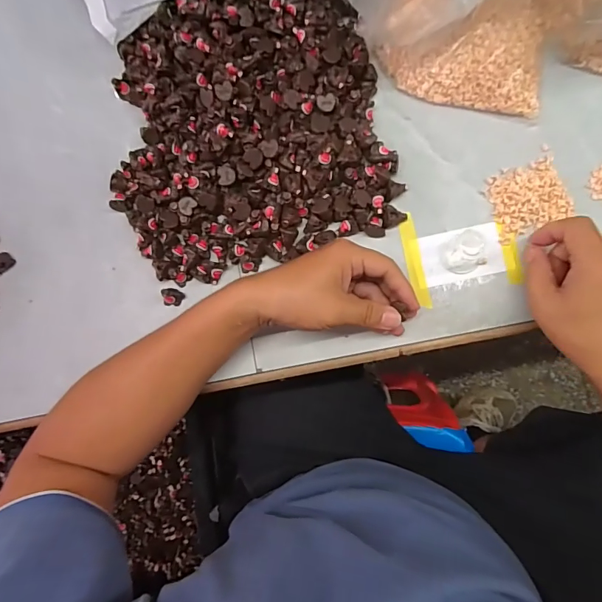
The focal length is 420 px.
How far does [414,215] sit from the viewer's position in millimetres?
420

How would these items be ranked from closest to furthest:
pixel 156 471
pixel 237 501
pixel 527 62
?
pixel 527 62 → pixel 237 501 → pixel 156 471

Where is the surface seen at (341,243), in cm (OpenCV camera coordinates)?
(3.4, -5.0, 36.2)

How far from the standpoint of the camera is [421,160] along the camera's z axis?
0.42 metres

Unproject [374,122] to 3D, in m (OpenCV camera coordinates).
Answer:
(0.075, -0.182, 0.431)

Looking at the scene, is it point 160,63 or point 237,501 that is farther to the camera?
point 237,501

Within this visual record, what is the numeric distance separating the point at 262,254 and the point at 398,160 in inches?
6.47

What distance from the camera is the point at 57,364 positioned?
449 mm

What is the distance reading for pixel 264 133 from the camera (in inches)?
16.56

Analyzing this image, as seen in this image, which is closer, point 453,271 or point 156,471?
point 453,271

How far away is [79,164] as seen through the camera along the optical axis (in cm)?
47.5

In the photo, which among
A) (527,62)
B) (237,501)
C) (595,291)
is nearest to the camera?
(595,291)

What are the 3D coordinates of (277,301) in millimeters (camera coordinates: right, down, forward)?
(-19, 0, 344)

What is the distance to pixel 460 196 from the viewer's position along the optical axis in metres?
0.42

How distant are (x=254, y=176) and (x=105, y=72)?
0.23 metres

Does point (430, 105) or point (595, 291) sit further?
point (430, 105)

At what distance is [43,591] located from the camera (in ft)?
0.82

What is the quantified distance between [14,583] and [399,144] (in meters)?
0.46

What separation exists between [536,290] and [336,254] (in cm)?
17.7

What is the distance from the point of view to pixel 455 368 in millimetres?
1090

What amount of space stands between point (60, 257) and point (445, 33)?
1.496ft

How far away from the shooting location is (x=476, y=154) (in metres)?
0.42

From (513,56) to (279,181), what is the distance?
25.1cm
